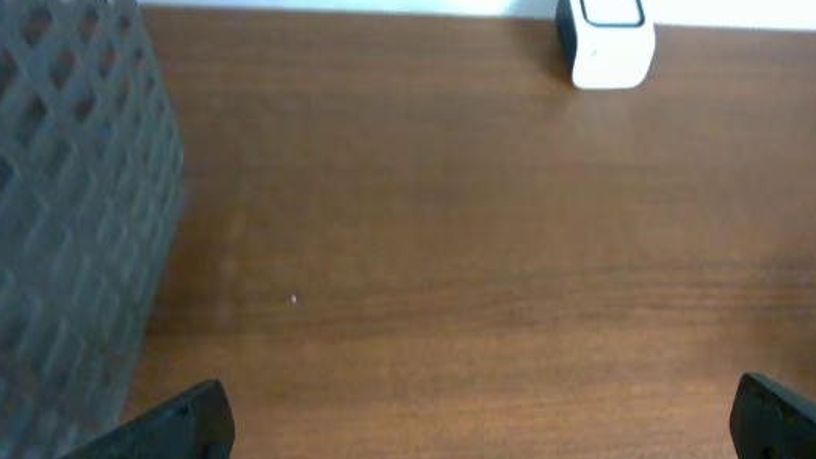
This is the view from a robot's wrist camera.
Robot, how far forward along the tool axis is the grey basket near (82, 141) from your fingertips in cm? 17.4
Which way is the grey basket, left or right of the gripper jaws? left
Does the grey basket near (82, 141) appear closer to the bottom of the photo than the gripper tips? no
